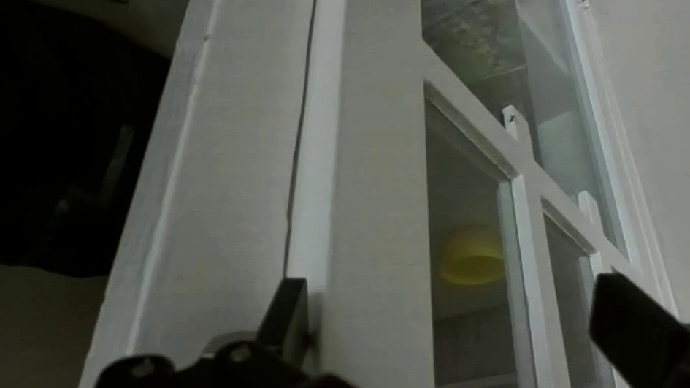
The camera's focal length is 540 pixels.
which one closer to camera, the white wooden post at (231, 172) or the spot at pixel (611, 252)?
white wooden post at (231, 172)
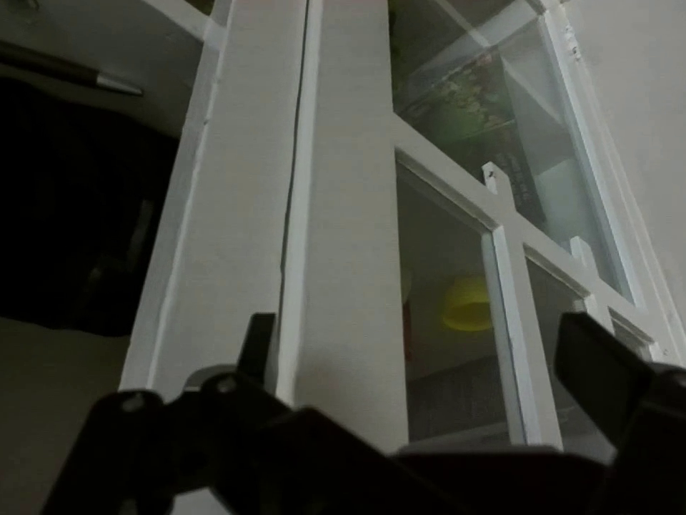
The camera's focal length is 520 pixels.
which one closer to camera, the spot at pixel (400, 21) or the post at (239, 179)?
post at (239, 179)
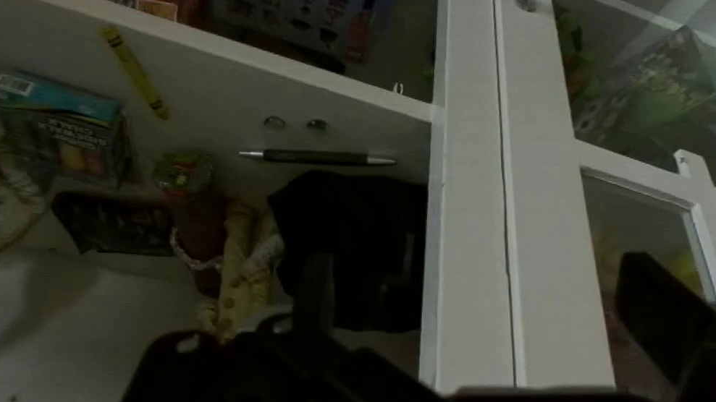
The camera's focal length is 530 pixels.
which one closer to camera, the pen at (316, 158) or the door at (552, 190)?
door
